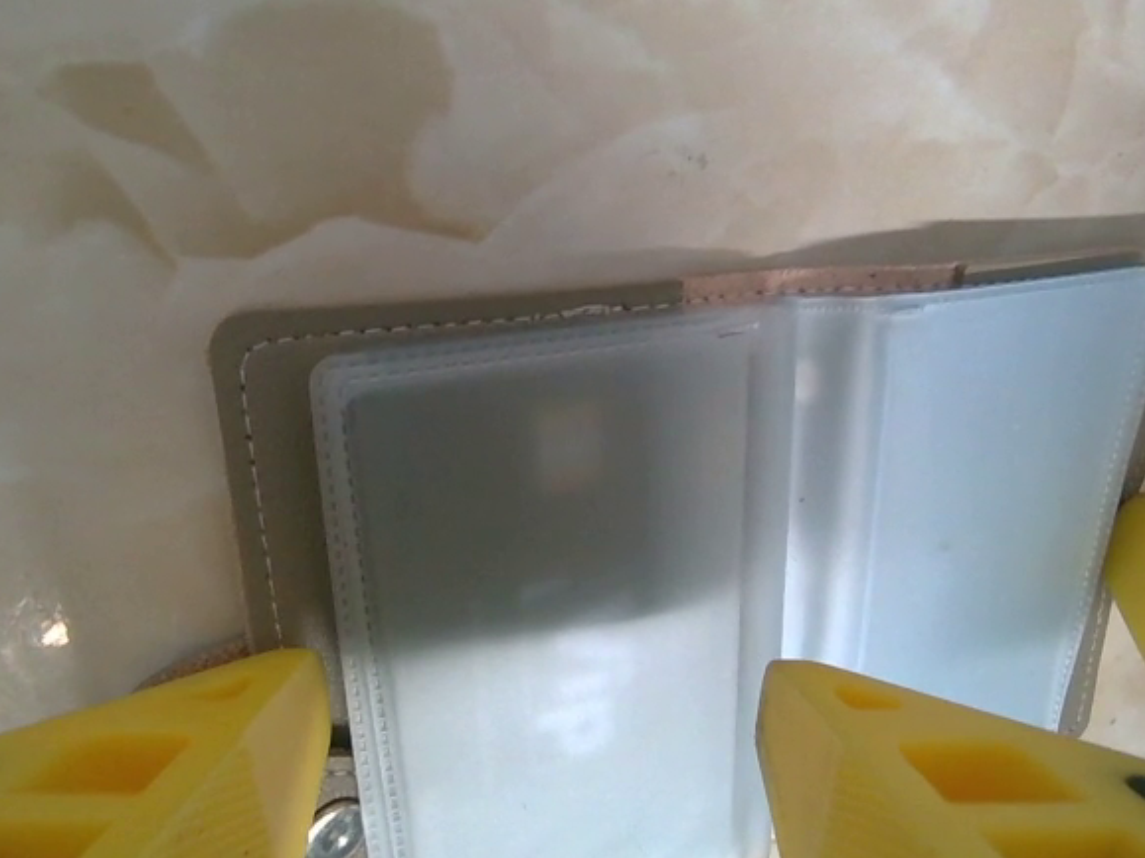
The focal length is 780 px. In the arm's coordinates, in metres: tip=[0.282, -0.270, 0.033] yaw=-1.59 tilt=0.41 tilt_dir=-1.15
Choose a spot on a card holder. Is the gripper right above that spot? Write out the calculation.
Card holder: at (588, 516)
Where the gripper would land: (509, 637)
Offset right in the image ≈ 0.011 m
Offset up in the image ≈ 0.016 m
Image right, in the arm's axes = (cos(yaw), sin(yaw)) = (cos(-1.59), sin(-1.59)) = (-0.019, -1.000)
Image up, in the arm's axes = (-sin(yaw), cos(yaw)) = (1.000, -0.019)
Move = offset right × image right + offset up × image up = 0.011 × (-0.019, -1.000) + 0.016 × (1.000, -0.019) = (0.016, -0.011) m
Target = tip + move = (0.282, -0.270) + (0.016, -0.011) = (0.298, -0.281) m
Length of the move = √(0.016² + (-0.011)²) = 0.019 m
Lined up (within 0.02 m)? 0.019 < 0.02, so yes
